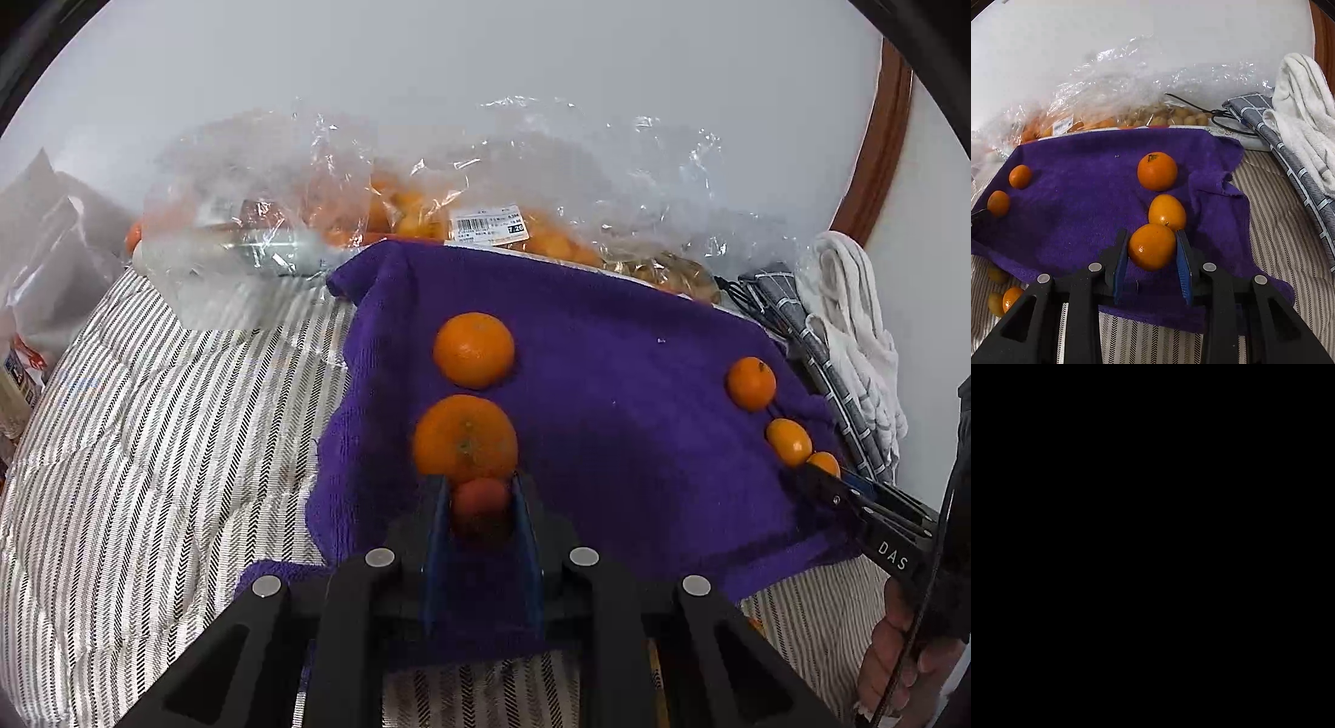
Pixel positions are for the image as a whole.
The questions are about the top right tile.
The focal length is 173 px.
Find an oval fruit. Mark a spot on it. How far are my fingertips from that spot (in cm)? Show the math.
Where the fingertips would meet: pixel (1153, 238), depth ≈ 12.9 cm
Oval fruit: pixel (1167, 213), depth ≈ 13.5 cm
Ahead = object depth - fingertip depth = 13.5 - 12.9 = 0.6 cm
Right of the fingertips ≈ 1.1 cm
Down from the fingertips ≈ -1.9 cm
Total distance = sqrt(ahead^2 + right^2 + down^2) = sqrt(0.6^2 + 1.1^2 + (-1.9)^2) = 2.3 cm
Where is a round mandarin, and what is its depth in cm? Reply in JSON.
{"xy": [1152, 247], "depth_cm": 10.0}
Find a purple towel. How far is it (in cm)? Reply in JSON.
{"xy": [1081, 179], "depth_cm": 21.2}
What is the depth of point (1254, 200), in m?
0.172
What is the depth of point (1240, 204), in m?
0.126
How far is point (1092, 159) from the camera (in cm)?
23.8
